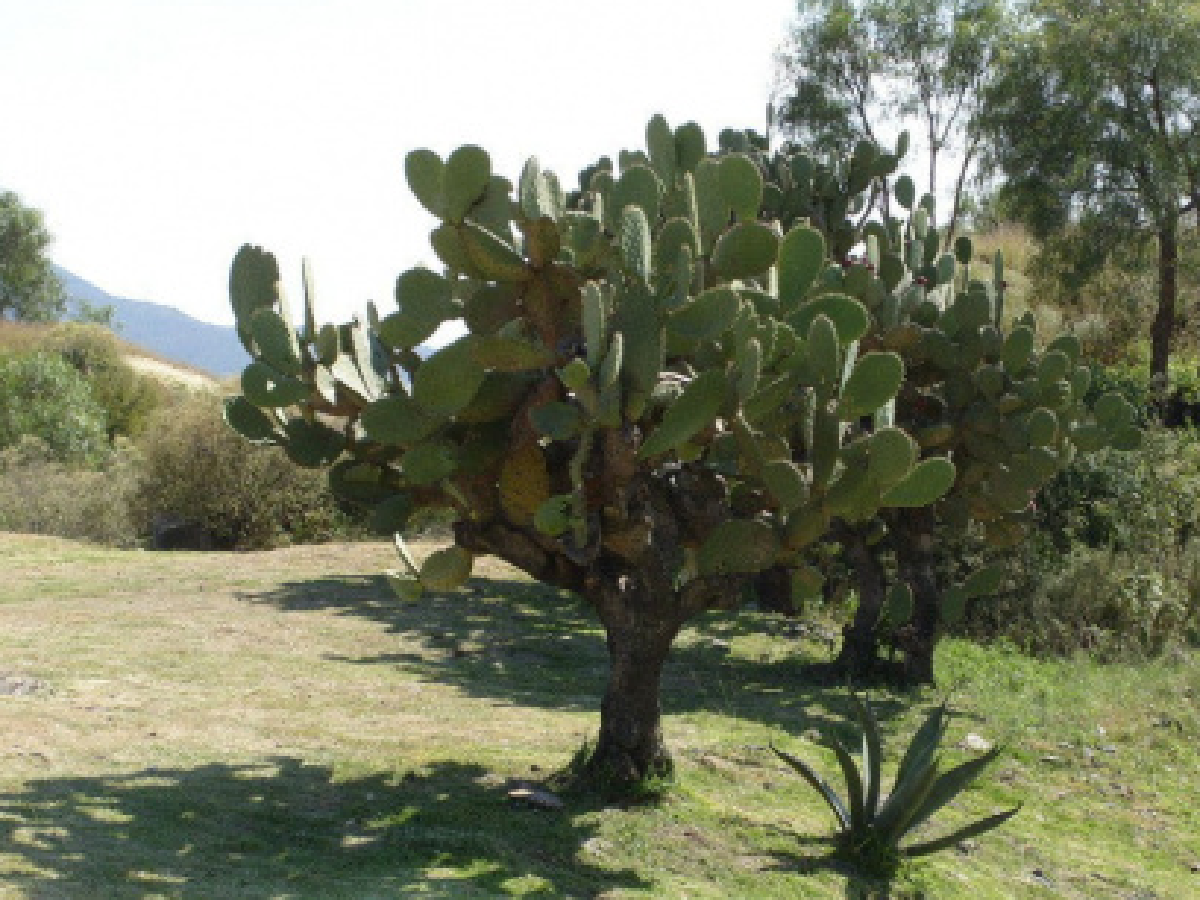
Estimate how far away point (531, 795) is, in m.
6.512
